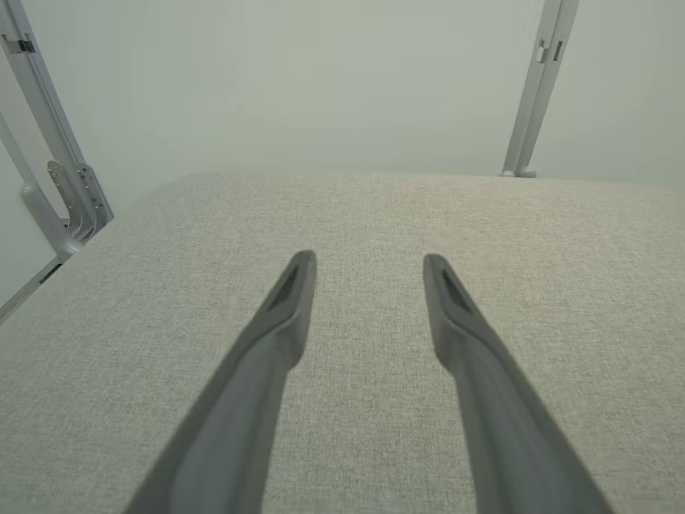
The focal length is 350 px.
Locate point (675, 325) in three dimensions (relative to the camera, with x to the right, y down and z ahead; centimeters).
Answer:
(24.4, 5.1, 23.7)

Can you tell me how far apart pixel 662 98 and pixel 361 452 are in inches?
34.74

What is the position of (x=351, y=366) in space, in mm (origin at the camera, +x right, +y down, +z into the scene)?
(6, 70, 227)

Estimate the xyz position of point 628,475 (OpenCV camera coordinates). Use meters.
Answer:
(0.150, 0.116, 0.172)

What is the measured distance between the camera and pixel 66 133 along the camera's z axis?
28.71 inches

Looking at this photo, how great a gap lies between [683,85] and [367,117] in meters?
0.63

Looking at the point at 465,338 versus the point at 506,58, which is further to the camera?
the point at 506,58

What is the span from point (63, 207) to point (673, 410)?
1.02m

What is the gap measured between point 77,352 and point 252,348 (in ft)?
0.79

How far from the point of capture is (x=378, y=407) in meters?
0.21

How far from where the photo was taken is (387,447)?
0.627ft

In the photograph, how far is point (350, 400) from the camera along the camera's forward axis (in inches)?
8.30

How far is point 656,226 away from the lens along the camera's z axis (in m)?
0.34

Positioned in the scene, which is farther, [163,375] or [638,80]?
[638,80]

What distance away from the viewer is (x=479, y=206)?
373 millimetres

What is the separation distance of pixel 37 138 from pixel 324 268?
2.484 feet

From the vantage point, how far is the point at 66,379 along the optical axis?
0.23 metres

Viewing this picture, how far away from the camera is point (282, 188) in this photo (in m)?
0.42

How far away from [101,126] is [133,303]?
64.1 centimetres

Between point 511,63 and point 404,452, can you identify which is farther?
point 511,63

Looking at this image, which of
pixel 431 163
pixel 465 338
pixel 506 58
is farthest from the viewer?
pixel 431 163

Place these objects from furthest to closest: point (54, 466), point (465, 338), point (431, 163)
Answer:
point (431, 163), point (54, 466), point (465, 338)

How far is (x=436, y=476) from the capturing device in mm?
180
